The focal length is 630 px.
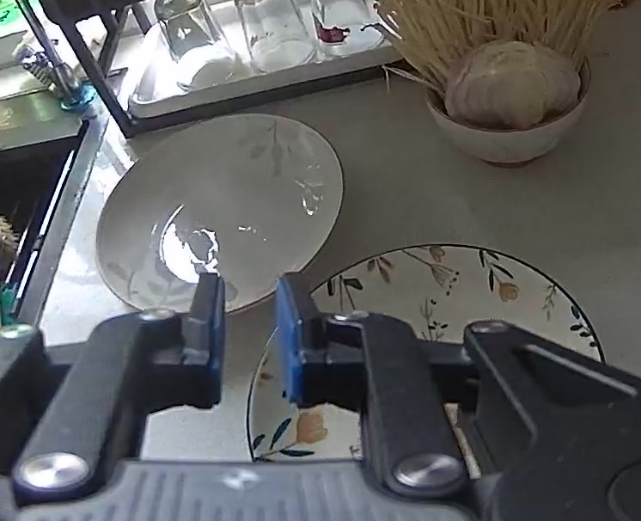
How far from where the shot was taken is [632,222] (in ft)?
1.272

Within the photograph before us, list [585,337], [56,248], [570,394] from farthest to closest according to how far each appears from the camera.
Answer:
1. [56,248]
2. [585,337]
3. [570,394]

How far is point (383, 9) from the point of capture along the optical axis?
416 mm

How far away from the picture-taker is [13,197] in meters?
0.650

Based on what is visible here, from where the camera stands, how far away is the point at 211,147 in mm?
492

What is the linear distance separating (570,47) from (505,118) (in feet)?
0.233

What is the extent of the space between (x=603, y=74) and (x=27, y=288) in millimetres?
500

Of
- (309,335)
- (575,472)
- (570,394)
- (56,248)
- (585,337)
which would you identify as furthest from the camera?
(56,248)

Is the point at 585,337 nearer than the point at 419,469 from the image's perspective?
No

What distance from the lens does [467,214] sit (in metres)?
0.427

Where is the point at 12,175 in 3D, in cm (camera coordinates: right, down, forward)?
(-33.5, -8.4, 63.4)

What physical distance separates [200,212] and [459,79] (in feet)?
0.737

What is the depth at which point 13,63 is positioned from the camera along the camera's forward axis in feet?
2.312

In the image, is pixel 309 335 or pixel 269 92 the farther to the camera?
pixel 269 92

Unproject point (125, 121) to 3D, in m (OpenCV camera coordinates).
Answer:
(-0.177, -0.123, 0.547)

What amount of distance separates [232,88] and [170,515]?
51.7cm

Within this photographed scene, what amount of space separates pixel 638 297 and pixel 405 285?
14.7cm

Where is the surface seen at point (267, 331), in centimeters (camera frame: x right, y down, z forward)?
(-3.3, 4.6, 40.9)

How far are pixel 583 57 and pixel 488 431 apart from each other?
1.238ft

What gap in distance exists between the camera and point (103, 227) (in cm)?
45.4

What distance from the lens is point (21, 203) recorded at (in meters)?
0.654

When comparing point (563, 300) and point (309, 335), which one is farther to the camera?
point (563, 300)

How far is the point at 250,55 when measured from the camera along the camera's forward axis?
567mm
